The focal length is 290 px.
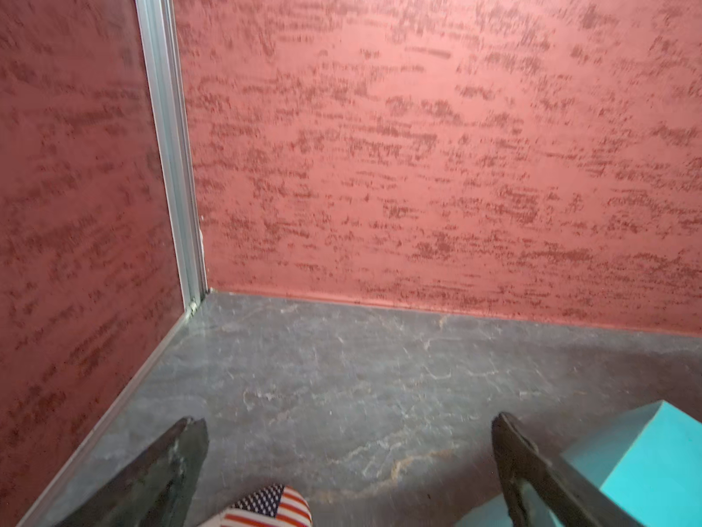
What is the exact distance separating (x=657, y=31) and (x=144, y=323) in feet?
2.614

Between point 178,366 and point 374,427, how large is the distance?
262 mm

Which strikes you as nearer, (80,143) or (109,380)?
(80,143)

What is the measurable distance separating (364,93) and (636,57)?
0.367 metres

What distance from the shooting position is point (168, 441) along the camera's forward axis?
8.1 cm

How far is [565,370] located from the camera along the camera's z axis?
18.27 inches

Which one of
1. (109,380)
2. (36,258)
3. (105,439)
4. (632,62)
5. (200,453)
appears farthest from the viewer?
(632,62)

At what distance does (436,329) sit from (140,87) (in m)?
0.547

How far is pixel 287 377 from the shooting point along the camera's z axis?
39.0 cm

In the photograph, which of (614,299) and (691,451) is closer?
(691,451)

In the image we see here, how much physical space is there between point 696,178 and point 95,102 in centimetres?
83.6

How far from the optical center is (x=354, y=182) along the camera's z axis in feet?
1.578

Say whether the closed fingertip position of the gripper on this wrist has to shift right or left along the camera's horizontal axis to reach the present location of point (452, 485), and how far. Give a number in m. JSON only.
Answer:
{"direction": "right", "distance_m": 0.104}

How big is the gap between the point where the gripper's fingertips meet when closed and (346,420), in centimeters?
28.0

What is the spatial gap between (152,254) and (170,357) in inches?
5.82

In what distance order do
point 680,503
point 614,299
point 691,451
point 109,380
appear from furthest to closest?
point 614,299 > point 109,380 > point 691,451 > point 680,503

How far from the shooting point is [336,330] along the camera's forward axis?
1.588 feet

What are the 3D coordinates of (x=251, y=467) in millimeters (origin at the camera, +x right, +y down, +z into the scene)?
(-98, 189, 292)

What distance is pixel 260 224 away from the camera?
0.515 m

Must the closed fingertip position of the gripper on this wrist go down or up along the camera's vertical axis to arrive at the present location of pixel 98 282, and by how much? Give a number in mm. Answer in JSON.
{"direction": "up", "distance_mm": 30}

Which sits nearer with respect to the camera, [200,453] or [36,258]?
[200,453]

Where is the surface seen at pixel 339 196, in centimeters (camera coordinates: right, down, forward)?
(-1.9, -10.4, 49.3)

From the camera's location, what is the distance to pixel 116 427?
308 millimetres

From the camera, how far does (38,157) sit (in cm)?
25.9

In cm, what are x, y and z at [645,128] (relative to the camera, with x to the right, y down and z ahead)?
(43.4, -18.7, 44.2)

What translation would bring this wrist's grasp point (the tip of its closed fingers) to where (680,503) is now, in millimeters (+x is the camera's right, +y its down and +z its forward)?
(210, 92, 96)

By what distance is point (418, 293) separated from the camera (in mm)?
575
